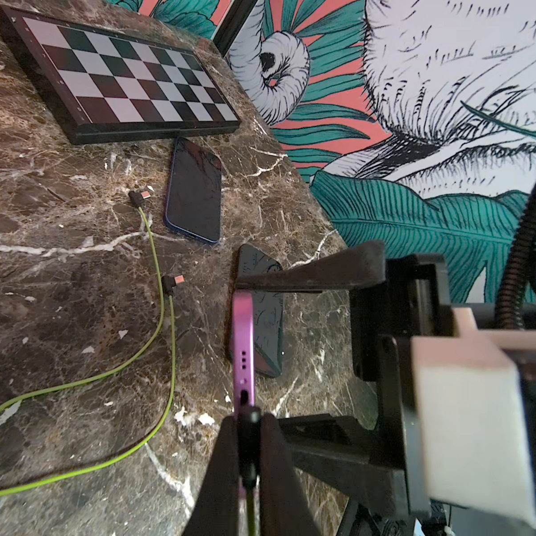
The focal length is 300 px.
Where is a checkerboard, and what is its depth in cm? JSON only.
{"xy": [120, 88], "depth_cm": 34.9}
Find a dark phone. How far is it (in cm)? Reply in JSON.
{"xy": [192, 211], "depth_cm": 36.0}
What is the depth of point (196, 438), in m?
0.25
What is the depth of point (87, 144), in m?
0.32
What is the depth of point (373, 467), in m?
0.13
